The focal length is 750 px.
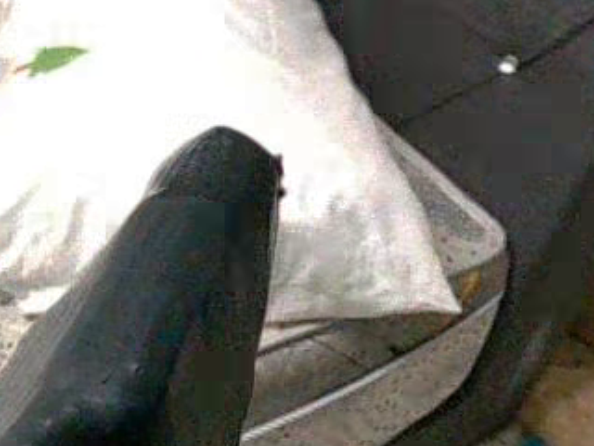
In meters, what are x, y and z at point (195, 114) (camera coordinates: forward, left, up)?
(0.572, 0.074, 0.081)

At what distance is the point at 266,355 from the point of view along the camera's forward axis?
0.604 m

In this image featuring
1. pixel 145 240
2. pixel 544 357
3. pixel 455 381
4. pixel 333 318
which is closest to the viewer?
pixel 145 240

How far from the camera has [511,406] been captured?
104.3 centimetres

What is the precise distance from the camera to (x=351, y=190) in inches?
22.82

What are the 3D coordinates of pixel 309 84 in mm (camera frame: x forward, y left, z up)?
(635, -11, 117)

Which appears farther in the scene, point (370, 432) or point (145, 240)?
point (370, 432)

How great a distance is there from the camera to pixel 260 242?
96mm

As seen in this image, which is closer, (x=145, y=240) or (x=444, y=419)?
(x=145, y=240)

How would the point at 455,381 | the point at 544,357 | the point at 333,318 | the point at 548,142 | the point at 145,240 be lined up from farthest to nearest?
the point at 544,357 > the point at 455,381 > the point at 548,142 > the point at 333,318 > the point at 145,240

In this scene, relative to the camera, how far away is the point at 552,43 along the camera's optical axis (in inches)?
27.08

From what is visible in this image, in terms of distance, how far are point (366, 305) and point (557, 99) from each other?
0.933 ft

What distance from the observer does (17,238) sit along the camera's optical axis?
0.548 metres

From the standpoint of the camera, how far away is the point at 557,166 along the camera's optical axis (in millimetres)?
716

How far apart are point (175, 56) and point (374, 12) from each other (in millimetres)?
342

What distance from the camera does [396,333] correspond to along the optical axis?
0.682m

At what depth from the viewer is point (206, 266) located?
72 mm

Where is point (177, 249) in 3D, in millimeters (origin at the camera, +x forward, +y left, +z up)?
(72, 11, -2)

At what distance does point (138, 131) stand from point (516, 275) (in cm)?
43.5

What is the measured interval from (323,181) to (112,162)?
5.96 inches

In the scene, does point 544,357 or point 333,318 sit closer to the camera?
point 333,318

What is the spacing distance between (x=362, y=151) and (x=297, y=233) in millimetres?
92

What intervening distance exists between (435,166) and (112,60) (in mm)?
395
